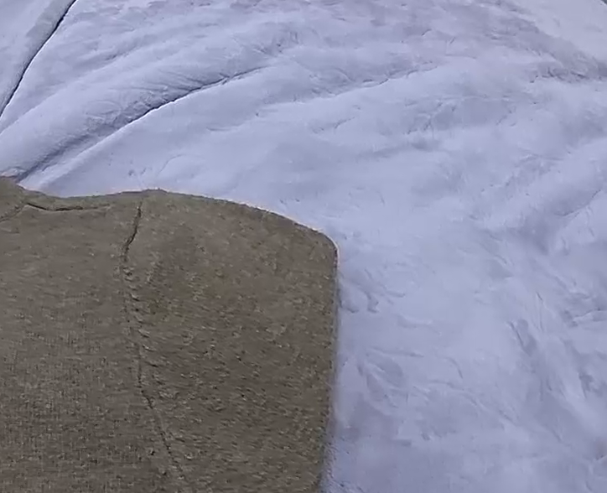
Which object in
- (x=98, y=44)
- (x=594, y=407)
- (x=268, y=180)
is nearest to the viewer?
(x=594, y=407)

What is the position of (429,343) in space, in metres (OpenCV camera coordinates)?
(0.063, 0.046, 0.247)

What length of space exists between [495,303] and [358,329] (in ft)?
0.268

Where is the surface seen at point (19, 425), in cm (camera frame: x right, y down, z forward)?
(-10.9, 6.6, 16.7)

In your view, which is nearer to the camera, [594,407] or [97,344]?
[97,344]

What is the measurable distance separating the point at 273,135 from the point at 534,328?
0.665 ft

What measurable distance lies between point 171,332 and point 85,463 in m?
0.063

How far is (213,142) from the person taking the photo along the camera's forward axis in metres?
0.337

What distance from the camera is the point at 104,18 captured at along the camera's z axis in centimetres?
42.6

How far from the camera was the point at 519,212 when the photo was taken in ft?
1.041

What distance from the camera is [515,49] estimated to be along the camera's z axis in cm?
42.3

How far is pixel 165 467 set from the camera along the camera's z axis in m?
0.168

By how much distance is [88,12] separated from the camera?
439 millimetres

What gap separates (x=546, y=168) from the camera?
348 millimetres

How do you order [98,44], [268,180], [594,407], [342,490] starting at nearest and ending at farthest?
[342,490] < [594,407] < [268,180] < [98,44]

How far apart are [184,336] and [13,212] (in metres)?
0.149

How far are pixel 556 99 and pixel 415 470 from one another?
343mm

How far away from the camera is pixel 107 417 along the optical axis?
176 millimetres

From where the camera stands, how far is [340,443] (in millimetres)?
209

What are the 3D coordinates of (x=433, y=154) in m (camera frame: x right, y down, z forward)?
(0.090, -0.065, 0.344)

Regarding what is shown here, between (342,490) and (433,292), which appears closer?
(342,490)

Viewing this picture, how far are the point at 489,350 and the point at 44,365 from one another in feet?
0.687

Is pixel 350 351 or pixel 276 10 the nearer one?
pixel 350 351
